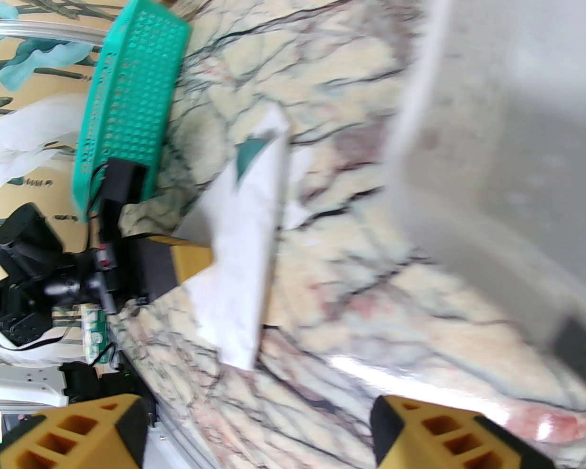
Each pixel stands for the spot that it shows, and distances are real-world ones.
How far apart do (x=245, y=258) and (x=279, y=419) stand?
0.138 metres

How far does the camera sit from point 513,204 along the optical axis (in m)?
0.121

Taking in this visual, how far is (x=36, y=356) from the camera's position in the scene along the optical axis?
1.863 feet

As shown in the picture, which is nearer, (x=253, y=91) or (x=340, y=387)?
(x=340, y=387)

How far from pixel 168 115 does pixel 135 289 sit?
10.34 inches

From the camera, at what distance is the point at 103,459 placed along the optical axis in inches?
1.89

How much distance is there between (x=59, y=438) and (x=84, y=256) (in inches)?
10.37

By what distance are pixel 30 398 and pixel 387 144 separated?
21.51 inches

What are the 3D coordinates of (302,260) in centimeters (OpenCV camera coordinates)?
(0.7, 1.8, 21.8)

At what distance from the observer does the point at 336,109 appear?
0.655ft

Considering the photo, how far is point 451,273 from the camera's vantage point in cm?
14.5

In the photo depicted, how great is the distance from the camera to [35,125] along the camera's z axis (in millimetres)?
523

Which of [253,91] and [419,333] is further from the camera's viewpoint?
[253,91]

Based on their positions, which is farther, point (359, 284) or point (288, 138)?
point (288, 138)

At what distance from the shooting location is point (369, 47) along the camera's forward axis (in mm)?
179

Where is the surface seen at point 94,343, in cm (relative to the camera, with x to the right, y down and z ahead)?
(-46.4, 26.2, 60.8)

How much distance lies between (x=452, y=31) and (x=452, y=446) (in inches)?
7.70

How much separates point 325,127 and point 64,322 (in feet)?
2.623

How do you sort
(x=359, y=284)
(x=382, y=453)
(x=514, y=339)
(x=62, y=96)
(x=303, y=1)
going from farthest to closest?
1. (x=62, y=96)
2. (x=303, y=1)
3. (x=359, y=284)
4. (x=514, y=339)
5. (x=382, y=453)

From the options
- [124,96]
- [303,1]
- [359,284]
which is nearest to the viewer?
[359,284]

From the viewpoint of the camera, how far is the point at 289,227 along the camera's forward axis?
0.228 meters

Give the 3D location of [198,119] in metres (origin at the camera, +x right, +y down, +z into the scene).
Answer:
(-0.106, -0.132, 0.337)

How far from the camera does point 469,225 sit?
0.139 metres
